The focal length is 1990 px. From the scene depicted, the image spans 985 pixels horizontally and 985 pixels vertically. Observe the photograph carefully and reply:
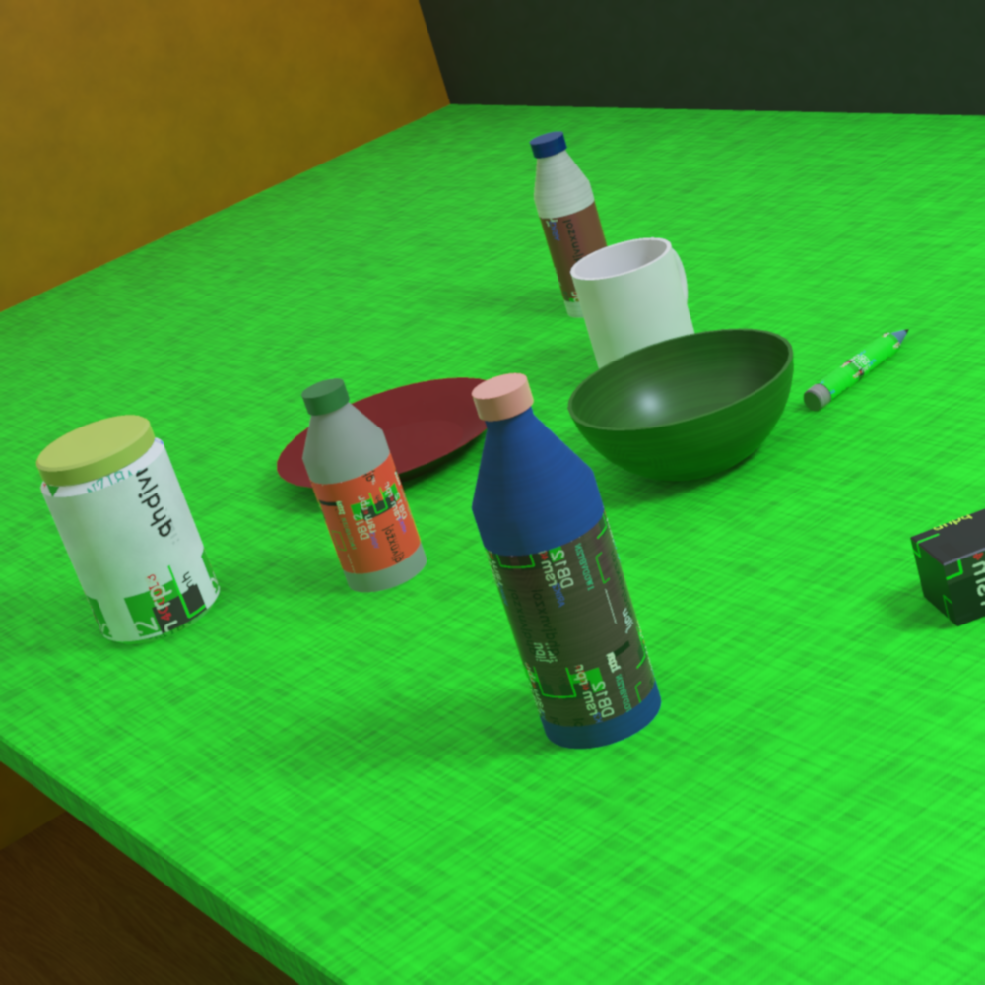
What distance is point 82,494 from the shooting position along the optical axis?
1345 millimetres

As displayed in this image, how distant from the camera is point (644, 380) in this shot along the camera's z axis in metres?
1.45

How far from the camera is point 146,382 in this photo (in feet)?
6.41

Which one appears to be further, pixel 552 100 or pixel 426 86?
pixel 426 86

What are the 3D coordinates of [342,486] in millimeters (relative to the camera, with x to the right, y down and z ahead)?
(-100, -4, 1330)

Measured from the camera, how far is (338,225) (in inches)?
90.13

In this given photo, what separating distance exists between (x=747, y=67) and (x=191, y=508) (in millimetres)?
914

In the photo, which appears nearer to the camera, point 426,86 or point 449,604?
point 449,604

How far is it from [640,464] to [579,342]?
14.39 inches

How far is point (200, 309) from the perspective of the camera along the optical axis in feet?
7.01

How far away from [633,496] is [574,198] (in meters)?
0.41

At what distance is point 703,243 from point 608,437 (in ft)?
1.79

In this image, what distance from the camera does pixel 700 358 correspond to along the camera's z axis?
145.1 cm

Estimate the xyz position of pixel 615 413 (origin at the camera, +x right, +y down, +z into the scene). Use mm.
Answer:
(89, -57, 1439)

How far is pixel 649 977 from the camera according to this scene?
90.4cm

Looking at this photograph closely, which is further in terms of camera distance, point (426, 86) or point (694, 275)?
point (426, 86)

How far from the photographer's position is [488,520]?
3.451 ft
